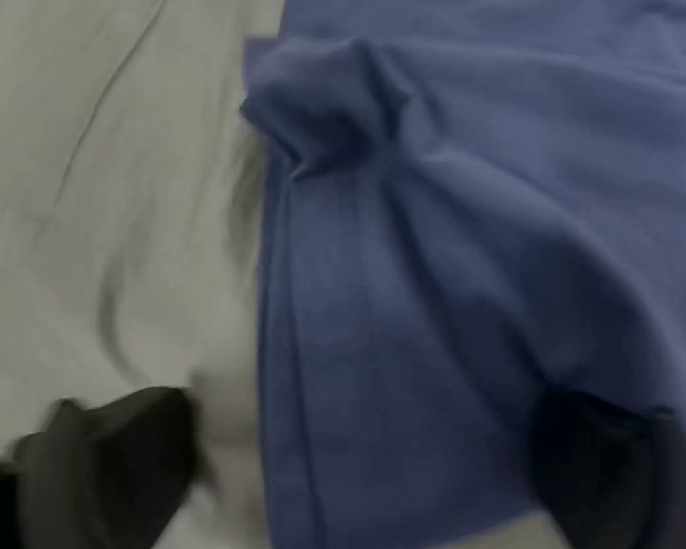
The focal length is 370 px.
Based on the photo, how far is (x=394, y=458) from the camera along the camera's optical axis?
0.411 ft

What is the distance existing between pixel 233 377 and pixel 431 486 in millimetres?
82

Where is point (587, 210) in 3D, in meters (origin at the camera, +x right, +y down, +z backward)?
(0.110, -0.026, -0.143)

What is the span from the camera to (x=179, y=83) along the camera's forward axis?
0.125 m

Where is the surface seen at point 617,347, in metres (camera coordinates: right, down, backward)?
(0.110, 0.034, -0.125)

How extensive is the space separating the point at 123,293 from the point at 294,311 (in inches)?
2.37

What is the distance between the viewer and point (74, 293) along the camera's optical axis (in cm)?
10.7

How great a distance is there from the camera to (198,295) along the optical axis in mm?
105

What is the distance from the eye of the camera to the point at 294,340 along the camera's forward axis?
5.34 inches

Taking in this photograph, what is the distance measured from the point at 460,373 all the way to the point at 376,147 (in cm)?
9.7

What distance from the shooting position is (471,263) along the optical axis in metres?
0.141

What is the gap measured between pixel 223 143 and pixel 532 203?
0.397ft

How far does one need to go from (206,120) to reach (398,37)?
8.0 cm

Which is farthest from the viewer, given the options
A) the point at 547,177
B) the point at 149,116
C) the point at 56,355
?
the point at 547,177

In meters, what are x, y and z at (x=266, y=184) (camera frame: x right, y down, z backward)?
(-0.028, -0.032, -0.130)

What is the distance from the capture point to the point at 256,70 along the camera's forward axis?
0.405ft

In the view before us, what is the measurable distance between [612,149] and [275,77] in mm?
167

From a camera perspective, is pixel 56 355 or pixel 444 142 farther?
pixel 444 142

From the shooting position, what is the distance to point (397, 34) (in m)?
0.124

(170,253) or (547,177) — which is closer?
(170,253)

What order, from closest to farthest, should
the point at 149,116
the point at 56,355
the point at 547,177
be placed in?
the point at 56,355 → the point at 149,116 → the point at 547,177

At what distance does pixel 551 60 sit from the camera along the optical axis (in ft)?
0.380
